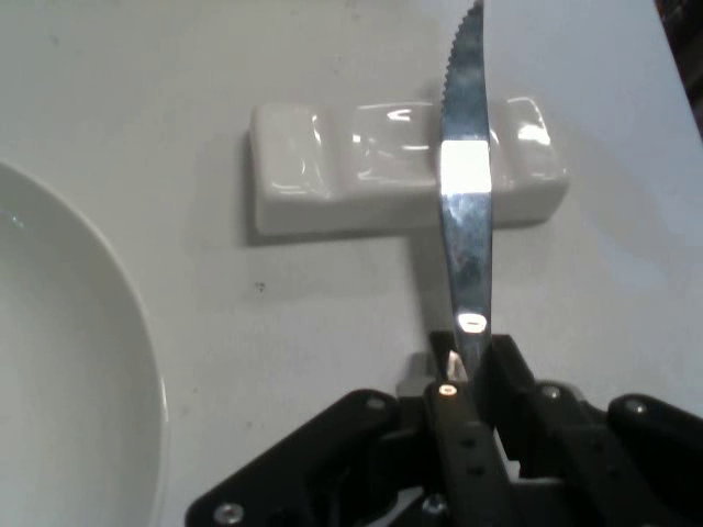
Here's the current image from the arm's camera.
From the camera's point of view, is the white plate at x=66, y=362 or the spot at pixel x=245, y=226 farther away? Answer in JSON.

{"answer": "spot at pixel x=245, y=226"}

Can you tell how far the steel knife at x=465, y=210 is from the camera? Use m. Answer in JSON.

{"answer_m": 0.190}

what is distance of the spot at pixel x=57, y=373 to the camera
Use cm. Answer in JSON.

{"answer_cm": 17.8}

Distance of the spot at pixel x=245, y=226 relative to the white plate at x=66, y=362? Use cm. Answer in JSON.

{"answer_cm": 6.4}

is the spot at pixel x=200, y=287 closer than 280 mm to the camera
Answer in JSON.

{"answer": true}

